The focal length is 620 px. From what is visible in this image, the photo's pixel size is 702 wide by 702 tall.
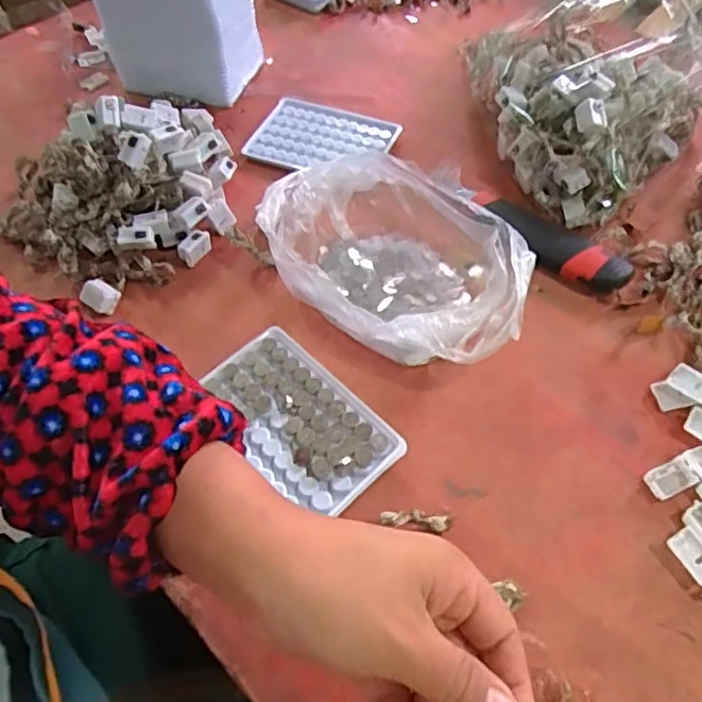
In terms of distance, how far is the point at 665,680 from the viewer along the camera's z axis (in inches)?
13.62

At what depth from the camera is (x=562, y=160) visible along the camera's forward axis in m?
0.490

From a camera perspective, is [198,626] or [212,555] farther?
[198,626]

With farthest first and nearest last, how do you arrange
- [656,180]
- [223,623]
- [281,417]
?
[656,180]
[281,417]
[223,623]

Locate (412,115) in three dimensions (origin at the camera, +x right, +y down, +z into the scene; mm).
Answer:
(63, -242, 609)

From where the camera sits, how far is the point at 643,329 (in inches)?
18.04

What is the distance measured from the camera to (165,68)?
59.4 centimetres

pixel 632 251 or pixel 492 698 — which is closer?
pixel 492 698

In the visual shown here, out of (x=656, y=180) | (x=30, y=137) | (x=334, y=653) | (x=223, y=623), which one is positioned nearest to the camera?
(x=334, y=653)

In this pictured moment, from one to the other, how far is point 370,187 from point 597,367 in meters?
0.225

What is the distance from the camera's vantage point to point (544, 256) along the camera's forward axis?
48.1 cm

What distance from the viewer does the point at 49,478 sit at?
0.878 ft

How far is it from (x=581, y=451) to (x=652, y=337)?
112 millimetres

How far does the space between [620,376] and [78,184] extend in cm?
43.4

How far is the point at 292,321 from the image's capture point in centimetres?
47.0

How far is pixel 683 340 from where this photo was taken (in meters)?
0.450

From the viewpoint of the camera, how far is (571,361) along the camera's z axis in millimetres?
448

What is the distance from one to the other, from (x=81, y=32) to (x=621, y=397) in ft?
2.259

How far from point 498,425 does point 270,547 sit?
0.216m

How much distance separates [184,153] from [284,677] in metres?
0.384

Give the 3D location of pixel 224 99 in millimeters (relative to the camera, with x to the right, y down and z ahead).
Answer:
(-130, -259, 608)

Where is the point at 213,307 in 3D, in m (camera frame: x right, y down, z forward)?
(-0.106, -0.035, 0.479)

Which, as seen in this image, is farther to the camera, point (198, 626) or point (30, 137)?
point (30, 137)
